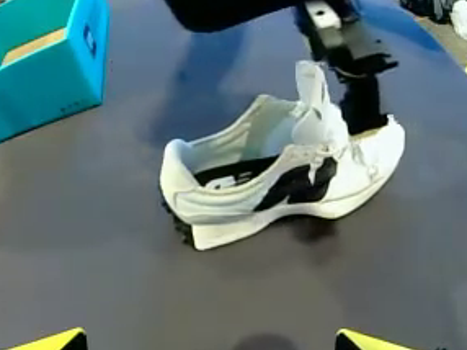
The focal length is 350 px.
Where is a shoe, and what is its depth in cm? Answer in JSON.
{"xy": [288, 159], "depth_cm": 30.6}
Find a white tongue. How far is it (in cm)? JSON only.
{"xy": [320, 126], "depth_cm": 30.0}
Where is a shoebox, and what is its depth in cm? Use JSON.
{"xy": [26, 69], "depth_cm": 43.6}
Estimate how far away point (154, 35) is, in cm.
62.6
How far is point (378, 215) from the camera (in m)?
0.37
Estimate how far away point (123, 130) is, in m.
0.50
